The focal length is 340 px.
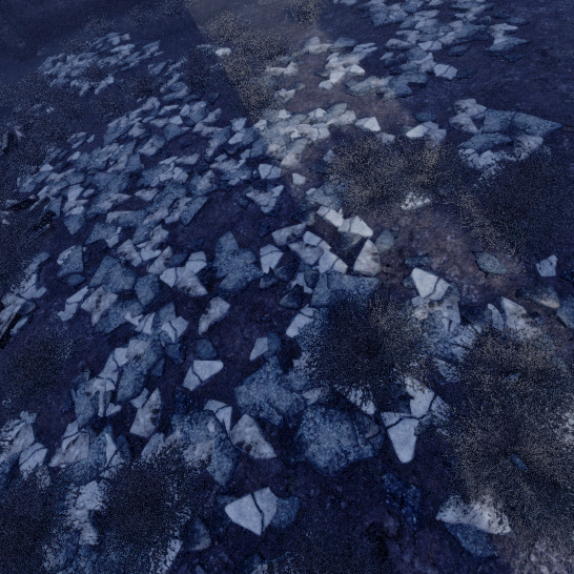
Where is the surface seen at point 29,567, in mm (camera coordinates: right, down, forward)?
(-2382, 2585, 3243)

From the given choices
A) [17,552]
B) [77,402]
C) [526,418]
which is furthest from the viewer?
[77,402]

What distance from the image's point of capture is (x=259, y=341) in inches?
157

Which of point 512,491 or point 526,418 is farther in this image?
point 526,418

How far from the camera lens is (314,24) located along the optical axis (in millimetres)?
7927

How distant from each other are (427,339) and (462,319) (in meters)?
0.47

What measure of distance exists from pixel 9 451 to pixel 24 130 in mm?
7949

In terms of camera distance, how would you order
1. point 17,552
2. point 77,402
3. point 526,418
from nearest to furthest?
point 526,418
point 17,552
point 77,402

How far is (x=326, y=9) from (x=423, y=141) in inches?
236

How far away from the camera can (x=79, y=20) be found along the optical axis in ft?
41.4

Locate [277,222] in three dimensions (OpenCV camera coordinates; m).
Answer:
(-0.15, -0.97, 4.94)

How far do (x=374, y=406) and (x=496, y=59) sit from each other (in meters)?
6.33

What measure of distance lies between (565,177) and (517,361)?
7.81 ft

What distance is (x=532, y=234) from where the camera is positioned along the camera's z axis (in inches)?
141

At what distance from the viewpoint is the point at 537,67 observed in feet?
17.4

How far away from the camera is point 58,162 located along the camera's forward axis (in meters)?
7.51

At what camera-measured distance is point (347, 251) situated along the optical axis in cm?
432

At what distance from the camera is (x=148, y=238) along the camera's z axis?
533 centimetres

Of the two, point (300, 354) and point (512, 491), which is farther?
point (300, 354)

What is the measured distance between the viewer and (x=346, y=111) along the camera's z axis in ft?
18.9

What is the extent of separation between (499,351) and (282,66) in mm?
7280

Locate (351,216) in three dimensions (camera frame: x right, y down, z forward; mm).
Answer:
(874, -969, 4504)

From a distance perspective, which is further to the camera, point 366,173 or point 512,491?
point 366,173
